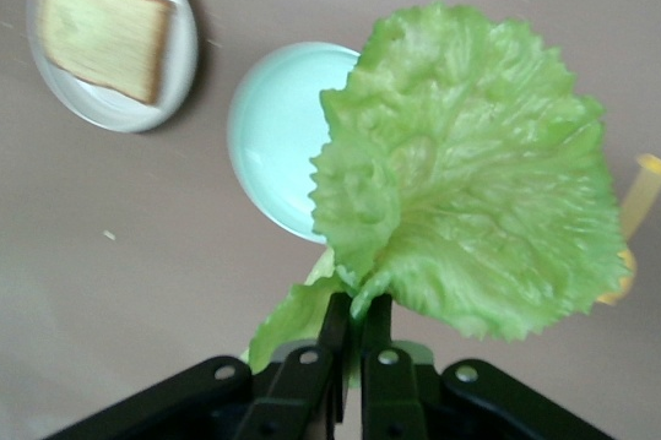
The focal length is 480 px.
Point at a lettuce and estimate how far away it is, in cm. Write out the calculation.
Pixel: (471, 179)
Edges: (402, 10), (438, 319)
Size in the image = √((438 − 402)² + (319 − 10)²) = 311 px
Real size ≈ 10.2 cm
Depth = focal length × real size / size in the image = 480 × 10.2 / 311 = 15.7 cm
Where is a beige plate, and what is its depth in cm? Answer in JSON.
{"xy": [185, 56], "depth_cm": 49.0}
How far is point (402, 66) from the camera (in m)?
0.161
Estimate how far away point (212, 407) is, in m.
0.102
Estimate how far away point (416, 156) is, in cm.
16.0
